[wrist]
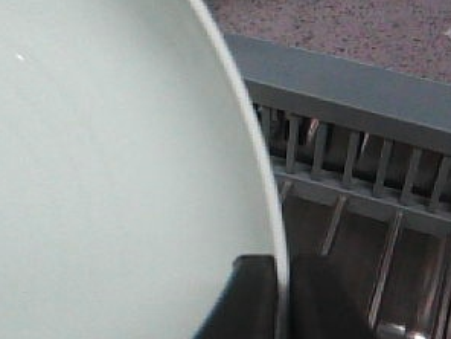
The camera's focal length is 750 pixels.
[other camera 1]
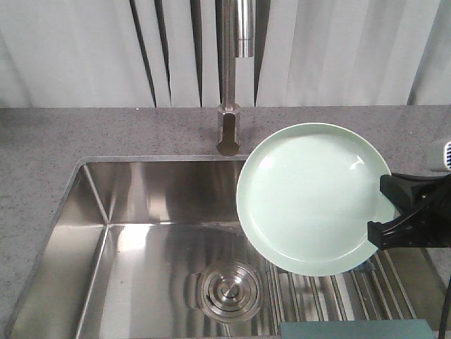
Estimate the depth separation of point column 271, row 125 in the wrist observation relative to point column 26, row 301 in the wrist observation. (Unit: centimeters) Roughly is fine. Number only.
28
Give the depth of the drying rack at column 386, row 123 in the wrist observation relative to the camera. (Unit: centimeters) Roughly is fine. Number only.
41
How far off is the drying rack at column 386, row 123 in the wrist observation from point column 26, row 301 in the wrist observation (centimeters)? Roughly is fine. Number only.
28
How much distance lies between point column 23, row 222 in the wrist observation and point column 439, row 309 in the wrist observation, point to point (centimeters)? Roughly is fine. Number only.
25
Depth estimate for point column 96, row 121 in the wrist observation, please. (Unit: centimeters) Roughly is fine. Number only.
16
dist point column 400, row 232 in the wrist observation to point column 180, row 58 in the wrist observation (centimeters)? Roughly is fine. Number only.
29
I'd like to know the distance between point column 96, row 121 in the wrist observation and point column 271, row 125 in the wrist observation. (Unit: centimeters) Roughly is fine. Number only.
29
